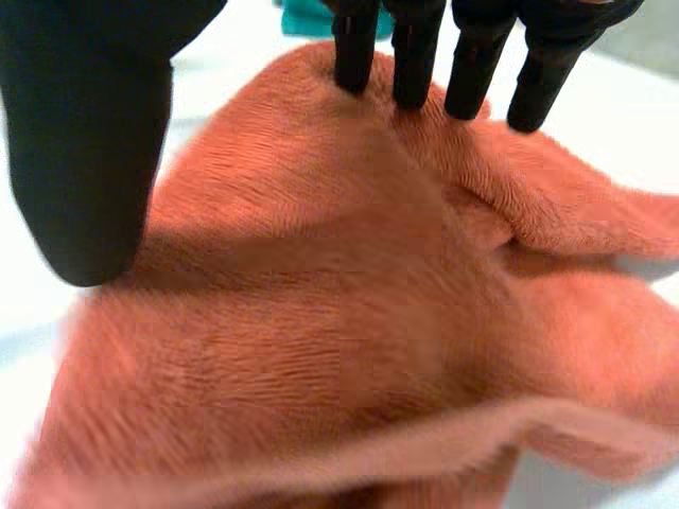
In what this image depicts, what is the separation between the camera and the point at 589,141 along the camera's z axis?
1.334ft

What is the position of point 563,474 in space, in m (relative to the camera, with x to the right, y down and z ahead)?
(0.094, 0.092, 0.170)

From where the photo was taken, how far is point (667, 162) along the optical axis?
38.7 cm

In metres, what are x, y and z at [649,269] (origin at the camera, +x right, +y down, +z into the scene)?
(0.192, 0.012, 0.252)

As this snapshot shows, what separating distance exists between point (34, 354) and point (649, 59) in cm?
85.4

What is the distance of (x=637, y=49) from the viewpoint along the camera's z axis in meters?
0.657

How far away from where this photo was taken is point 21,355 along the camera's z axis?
21.3 cm

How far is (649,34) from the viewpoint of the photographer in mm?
638

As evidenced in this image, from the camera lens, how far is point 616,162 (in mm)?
377

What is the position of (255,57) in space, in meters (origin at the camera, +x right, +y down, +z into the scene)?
(-0.096, -0.230, 0.495)

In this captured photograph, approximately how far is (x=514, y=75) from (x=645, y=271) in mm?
389

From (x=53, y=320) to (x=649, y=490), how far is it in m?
0.291

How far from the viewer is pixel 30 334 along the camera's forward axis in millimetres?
221

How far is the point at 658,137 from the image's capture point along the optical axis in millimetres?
434

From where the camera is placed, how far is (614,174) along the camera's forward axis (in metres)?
0.358
